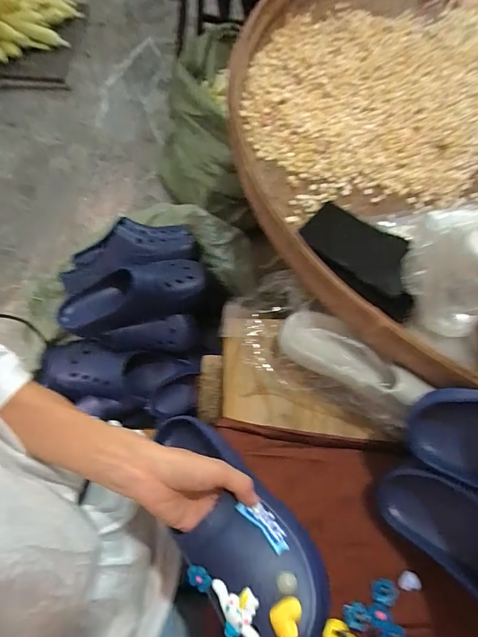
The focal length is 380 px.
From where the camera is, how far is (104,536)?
0.408m

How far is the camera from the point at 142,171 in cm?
181.4

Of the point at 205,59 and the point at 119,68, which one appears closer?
the point at 205,59

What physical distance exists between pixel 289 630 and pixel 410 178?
0.661 metres

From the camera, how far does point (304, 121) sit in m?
0.714

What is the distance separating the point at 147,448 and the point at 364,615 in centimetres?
29.9

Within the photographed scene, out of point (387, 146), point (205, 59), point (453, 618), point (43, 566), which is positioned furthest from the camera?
point (205, 59)

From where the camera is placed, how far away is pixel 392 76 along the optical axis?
0.773 meters

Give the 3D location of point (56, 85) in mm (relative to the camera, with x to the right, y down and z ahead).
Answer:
(-870, -1100, 2128)

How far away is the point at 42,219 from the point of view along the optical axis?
5.494 ft

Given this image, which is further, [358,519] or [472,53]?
[472,53]

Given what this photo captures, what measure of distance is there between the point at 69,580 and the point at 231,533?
0.443 ft

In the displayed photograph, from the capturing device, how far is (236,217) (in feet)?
4.820

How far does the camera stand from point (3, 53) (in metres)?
2.254

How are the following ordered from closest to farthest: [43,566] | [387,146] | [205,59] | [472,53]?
[43,566] → [387,146] → [472,53] → [205,59]

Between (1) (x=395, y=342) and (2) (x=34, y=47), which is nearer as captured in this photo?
(1) (x=395, y=342)

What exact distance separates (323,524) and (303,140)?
614 mm

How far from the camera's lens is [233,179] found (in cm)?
142.0

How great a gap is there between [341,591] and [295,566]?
0.109 metres

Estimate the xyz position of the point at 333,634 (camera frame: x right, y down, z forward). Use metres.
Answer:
(0.099, 0.333, 0.350)

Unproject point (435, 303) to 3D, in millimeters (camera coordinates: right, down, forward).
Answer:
(260, -16, 490)

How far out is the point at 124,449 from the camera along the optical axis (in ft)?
1.111

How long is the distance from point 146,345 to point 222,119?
83.0 centimetres
